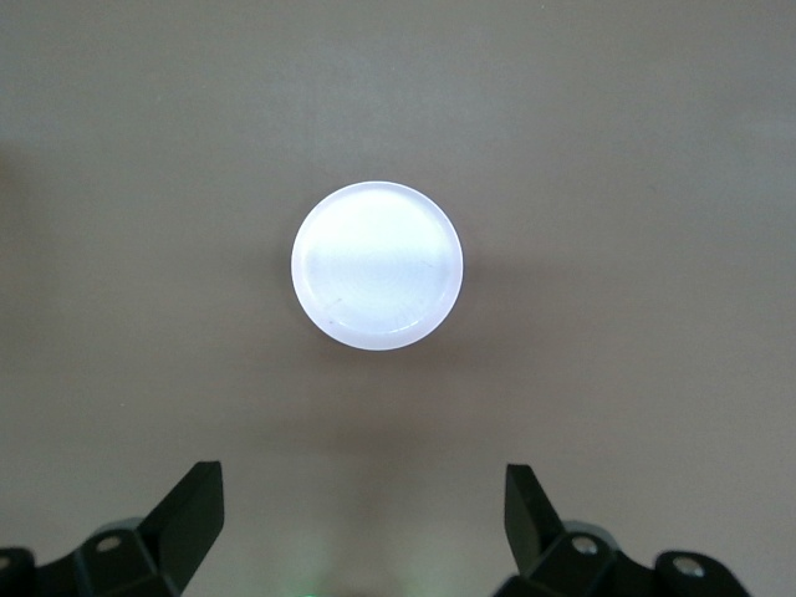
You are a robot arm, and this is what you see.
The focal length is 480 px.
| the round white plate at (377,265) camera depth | 53 cm |
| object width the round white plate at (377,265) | 18 cm |
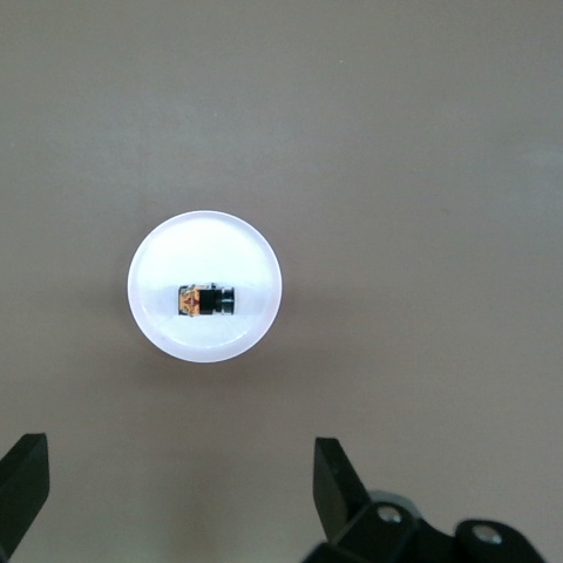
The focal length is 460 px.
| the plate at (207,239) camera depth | 54 cm |
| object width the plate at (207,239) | 19 cm |
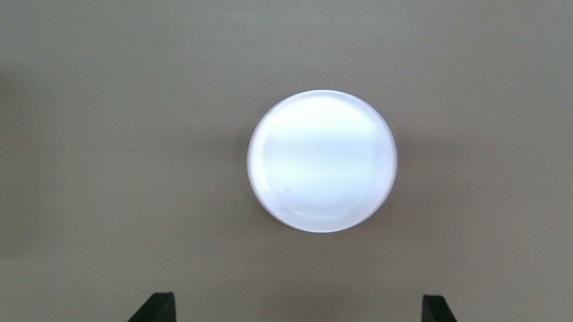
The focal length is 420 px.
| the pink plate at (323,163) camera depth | 54 cm |
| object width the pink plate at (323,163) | 19 cm |
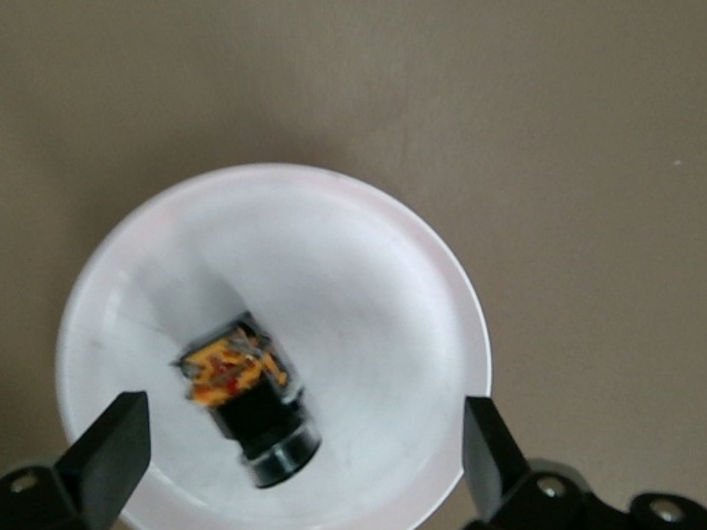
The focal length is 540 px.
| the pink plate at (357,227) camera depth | 23 cm |
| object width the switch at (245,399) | 4 cm |
